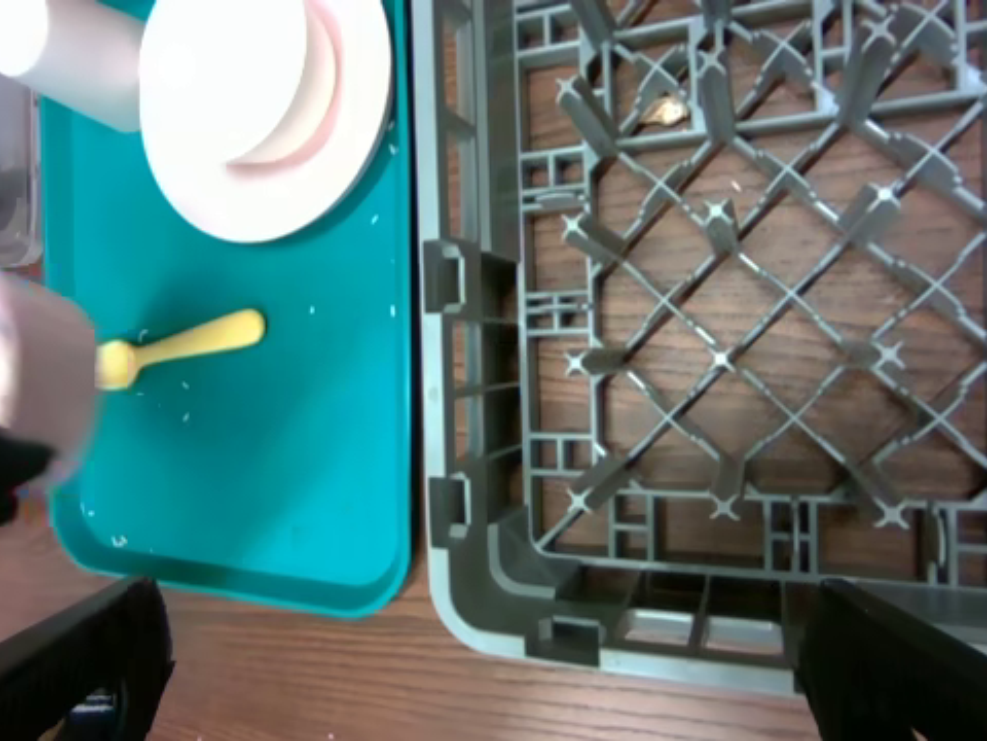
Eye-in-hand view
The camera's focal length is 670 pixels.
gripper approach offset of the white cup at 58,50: 0.351 m
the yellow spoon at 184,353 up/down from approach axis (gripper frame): 0.102 m down
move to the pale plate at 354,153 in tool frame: 0.075 m left, 0.025 m up and 0.319 m forward
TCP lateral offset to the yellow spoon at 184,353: 0.199 m left
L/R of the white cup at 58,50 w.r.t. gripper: left
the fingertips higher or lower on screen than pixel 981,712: higher
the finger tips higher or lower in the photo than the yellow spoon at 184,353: lower
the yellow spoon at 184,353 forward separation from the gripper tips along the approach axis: 0.328 m
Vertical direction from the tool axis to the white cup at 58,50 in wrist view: up
